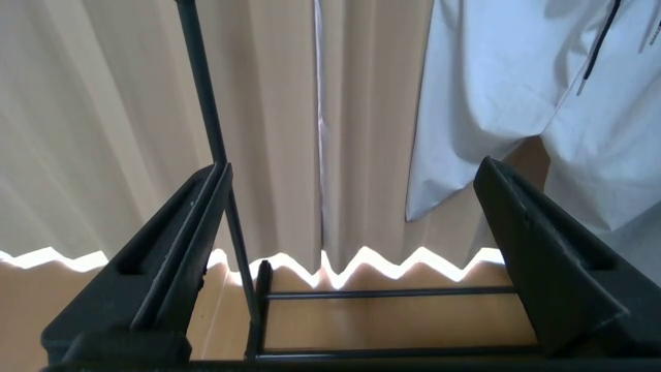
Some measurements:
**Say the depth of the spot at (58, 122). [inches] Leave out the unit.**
28.9

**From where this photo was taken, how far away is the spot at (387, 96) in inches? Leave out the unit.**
27.6

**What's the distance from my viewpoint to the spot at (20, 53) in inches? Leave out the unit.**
25.4

